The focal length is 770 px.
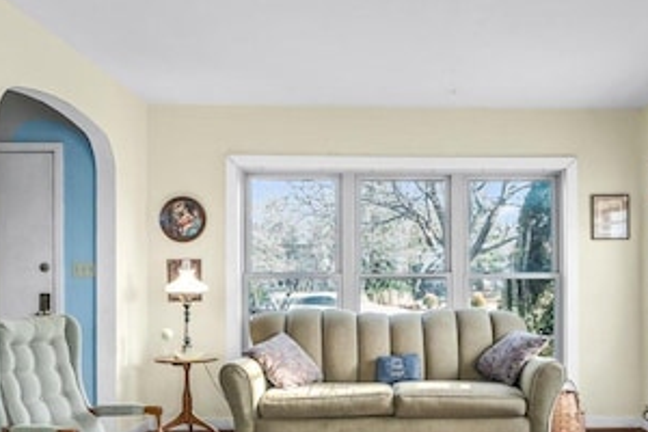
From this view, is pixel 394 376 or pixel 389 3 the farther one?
pixel 394 376

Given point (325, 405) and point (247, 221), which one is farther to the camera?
point (247, 221)

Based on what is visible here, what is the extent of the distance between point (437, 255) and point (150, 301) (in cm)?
242

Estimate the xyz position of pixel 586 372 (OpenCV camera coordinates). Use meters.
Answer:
(2.19, 1.31, 6.14)

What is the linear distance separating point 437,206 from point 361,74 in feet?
5.51

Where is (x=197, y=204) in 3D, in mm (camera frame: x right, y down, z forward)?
(-1005, -85, 6458)

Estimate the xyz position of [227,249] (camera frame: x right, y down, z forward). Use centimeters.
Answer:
(-76, 28, 640)

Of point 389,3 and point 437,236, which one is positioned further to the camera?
point 437,236

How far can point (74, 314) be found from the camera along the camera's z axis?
234 inches

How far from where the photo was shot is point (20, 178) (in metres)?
6.08

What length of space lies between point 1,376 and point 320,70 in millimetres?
2841

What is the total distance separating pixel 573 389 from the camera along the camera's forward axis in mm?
5657

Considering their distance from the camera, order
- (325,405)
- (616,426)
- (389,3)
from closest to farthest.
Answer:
(389,3) → (325,405) → (616,426)

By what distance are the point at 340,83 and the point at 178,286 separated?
6.46ft

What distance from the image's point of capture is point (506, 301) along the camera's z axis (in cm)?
656

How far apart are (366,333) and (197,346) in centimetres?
144

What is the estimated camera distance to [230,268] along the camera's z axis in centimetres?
640

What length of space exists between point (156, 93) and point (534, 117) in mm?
3045

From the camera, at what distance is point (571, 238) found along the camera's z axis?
6.23 m

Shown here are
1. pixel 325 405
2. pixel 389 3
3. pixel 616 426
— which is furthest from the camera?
pixel 616 426

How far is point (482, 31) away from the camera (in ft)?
14.6

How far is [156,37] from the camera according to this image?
15.8 feet

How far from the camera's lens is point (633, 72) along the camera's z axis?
17.0 ft
